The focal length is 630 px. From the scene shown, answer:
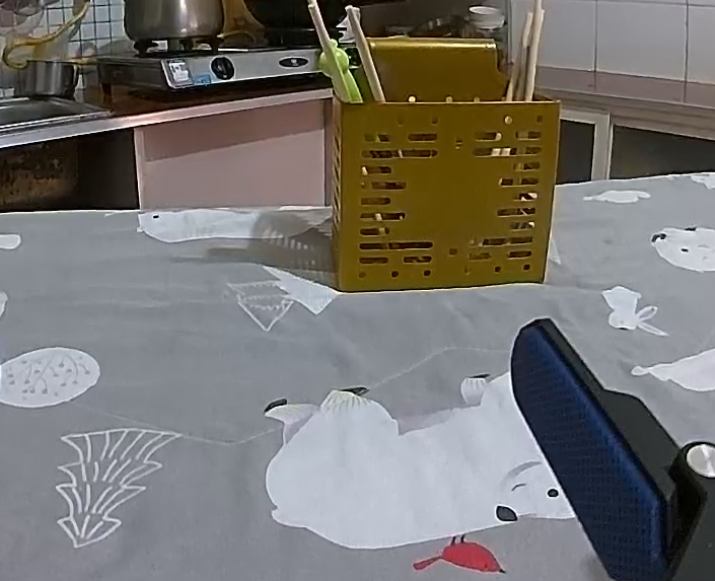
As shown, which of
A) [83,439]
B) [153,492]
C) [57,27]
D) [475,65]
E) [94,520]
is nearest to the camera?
[94,520]

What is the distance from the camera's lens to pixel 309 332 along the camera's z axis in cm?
37.4

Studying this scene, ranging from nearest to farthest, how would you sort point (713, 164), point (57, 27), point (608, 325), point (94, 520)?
point (94, 520), point (608, 325), point (713, 164), point (57, 27)

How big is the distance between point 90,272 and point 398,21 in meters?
2.084

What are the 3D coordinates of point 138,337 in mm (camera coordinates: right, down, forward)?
(-127, 31, 356)

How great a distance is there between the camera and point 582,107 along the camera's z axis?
1.423 metres

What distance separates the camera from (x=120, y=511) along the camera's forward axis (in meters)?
0.228

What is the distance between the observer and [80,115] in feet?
3.505

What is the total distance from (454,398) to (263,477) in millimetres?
107

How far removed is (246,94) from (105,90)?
40.8 centimetres

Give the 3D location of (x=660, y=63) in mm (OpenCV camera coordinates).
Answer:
(1001, -659, 1754)

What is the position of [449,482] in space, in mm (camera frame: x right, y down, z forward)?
(41, 83, 259)

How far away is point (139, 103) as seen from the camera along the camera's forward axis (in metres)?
1.199

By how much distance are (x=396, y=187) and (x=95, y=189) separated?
3.319ft

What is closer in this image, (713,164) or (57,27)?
(713,164)

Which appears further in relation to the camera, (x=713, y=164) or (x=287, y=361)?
(x=713, y=164)

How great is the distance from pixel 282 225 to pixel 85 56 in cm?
131.1

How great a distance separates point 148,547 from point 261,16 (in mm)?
1609

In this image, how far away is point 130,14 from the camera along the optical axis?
4.265ft

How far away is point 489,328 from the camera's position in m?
0.381

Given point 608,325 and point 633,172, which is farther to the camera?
point 633,172

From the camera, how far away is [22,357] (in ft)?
1.046

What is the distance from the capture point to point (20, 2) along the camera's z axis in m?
1.275
